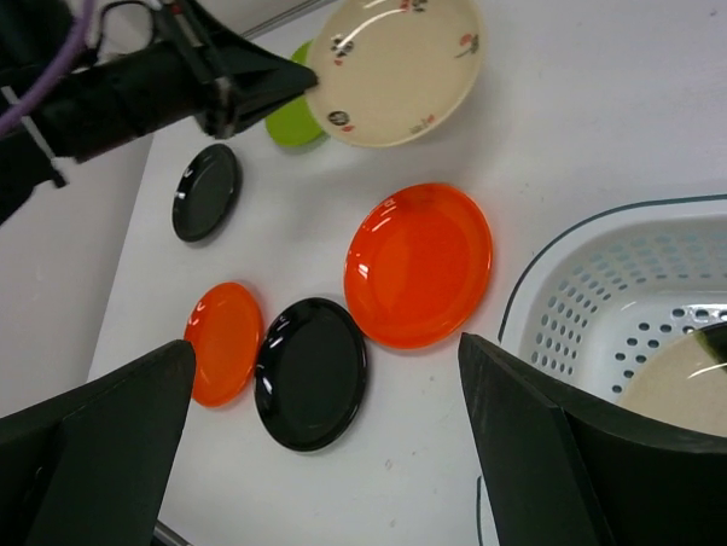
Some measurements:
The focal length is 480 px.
Horizontally, is the gripper to the left or right of the glossy black plate near 312,358 in the frame?
Right.

Looking at this shot, are the fingertips on the left side of the cream round plate near 395,59? Return a boolean.
True

Relative to the photo, should the cream round plate near 395,59 be pushed down or up so it arrives at the glossy black plate near 312,358?
Down.

Along the gripper's pointing axis, does a displacement of 0.1 meters bring the fingertips beyond the plane level with the cream round plate near 395,59? Return a boolean.
False

